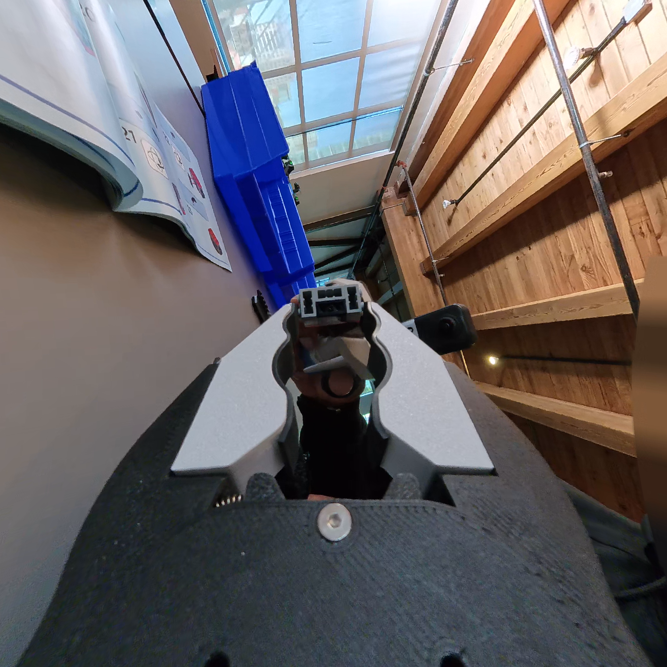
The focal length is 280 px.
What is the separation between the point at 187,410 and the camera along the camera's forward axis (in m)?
0.08

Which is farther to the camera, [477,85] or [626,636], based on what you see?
[477,85]

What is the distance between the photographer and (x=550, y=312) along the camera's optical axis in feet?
9.12

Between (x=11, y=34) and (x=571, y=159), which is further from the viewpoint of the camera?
(x=571, y=159)

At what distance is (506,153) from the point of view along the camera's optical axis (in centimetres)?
312.8

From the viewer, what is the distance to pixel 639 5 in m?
1.73

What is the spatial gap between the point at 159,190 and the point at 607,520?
493 mm

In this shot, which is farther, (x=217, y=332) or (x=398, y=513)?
(x=217, y=332)

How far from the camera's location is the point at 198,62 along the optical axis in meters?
2.24

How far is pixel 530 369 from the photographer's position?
3.72 meters

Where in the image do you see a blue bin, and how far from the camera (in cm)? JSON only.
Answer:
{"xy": [252, 173], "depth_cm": 34.7}

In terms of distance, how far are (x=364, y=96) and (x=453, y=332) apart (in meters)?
4.20

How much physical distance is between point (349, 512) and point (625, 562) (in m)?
0.38

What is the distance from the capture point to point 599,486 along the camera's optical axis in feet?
10.37

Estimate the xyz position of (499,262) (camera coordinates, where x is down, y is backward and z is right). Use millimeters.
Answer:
(-946, -3707, 2197)

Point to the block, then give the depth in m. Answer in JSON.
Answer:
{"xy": [330, 301], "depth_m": 0.151}

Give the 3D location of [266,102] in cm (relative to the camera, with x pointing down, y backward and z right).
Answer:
(-33.8, -40.9, -9.8)

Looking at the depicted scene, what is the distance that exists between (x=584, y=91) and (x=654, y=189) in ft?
3.20

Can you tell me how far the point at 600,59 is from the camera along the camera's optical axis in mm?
2073
